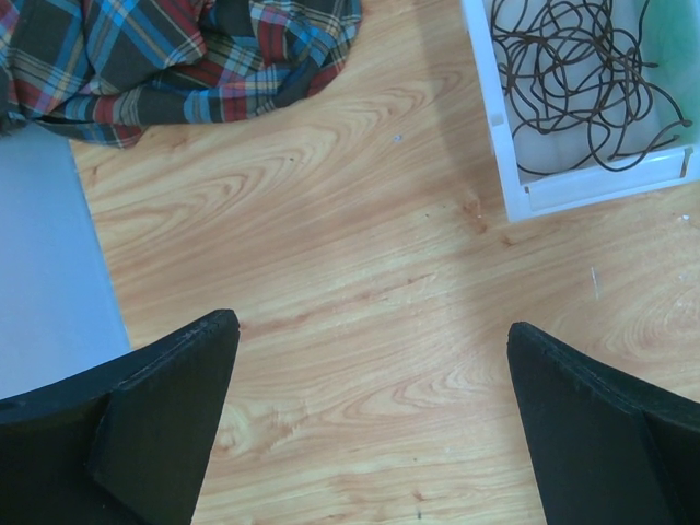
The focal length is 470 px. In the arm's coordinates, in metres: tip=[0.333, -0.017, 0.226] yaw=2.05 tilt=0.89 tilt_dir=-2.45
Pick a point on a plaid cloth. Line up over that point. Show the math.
Plaid cloth: pixel (96, 68)
Spot straight below the gripper: (447, 291)
Error right in the image ≈ -0.269 m
Error up in the image ≈ 0.169 m
Image right, in the arm's axes = (cos(yaw), sin(yaw)) = (cos(2.05), sin(2.05)) = (-0.461, 0.887)
Image up, in the arm's axes = (-sin(yaw), cos(yaw)) = (-0.887, -0.461)
Move = error right × image right + error up × image up = -0.269 × (-0.461, 0.887) + 0.169 × (-0.887, -0.461) = (-0.026, -0.317) m
New position = tip + move = (0.333, -0.017) + (-0.026, -0.317) = (0.307, -0.334) m
Length of the move = √((-0.026)² + (-0.317)²) = 0.318 m
Already lined up (within 0.02 m)? 0.318 ≥ 0.02, so no
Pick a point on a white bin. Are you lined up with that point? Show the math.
White bin: pixel (683, 27)
Spot straight below the gripper: (447, 291)
Error right in the image ≈ 0.132 m
Error up in the image ≈ 0.152 m
Image right, in the arm's axes = (cos(yaw), sin(yaw)) = (cos(2.05), sin(2.05)) = (-0.461, 0.887)
Image up, in the arm's axes = (-sin(yaw), cos(yaw)) = (-0.887, -0.461)
Move = error right × image right + error up × image up = 0.132 × (-0.461, 0.887) + 0.152 × (-0.887, -0.461) = (-0.196, 0.047) m
New position = tip + move = (0.333, -0.017) + (-0.196, 0.047) = (0.137, 0.030) m
Length of the move = √((-0.196)² + 0.047²) = 0.202 m
Lined up (within 0.02 m)? 0.202 ≥ 0.02, so no
